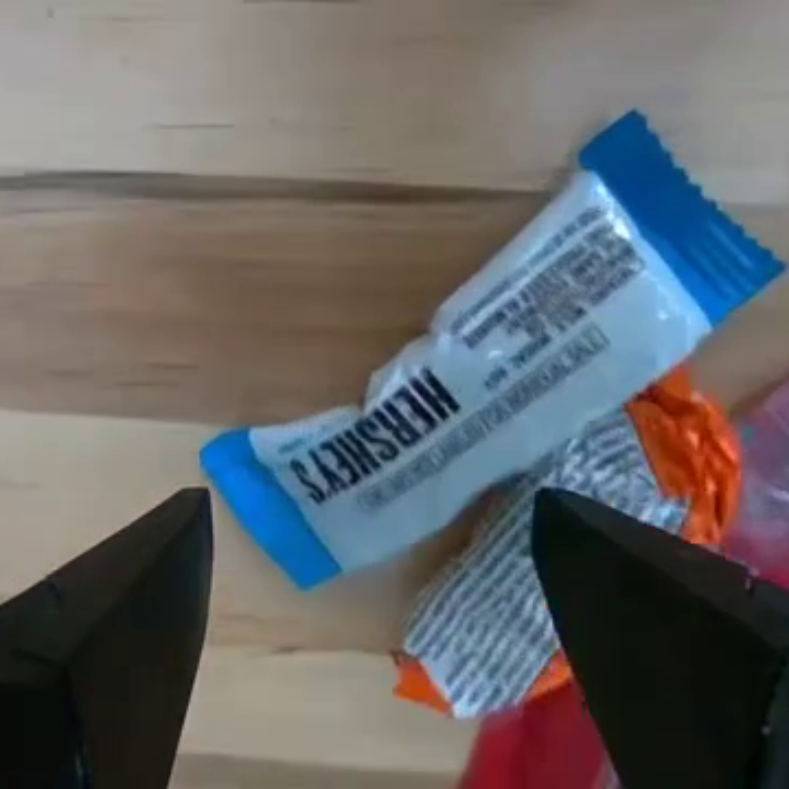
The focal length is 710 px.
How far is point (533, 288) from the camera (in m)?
0.103
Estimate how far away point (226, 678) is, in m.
0.157
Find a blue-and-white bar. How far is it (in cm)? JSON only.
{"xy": [492, 351], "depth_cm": 10.4}
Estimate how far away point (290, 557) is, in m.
0.127
